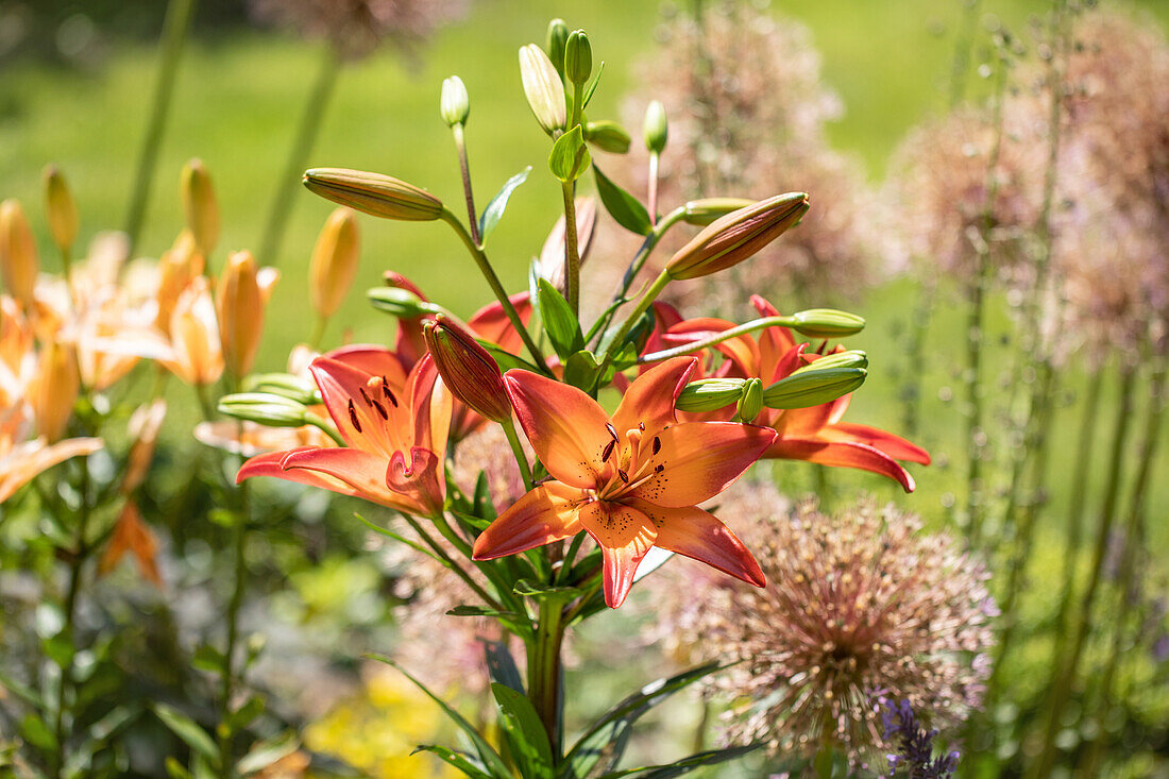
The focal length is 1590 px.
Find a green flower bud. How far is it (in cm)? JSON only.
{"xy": [373, 195], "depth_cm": 75.4}
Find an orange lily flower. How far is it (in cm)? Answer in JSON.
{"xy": [626, 476], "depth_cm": 73.4}
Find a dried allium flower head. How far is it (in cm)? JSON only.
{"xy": [842, 625], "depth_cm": 84.3}
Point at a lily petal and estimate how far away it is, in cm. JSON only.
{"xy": [700, 461], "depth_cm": 72.4}
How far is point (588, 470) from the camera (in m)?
0.734
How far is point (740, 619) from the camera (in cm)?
86.2
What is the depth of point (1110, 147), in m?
1.160
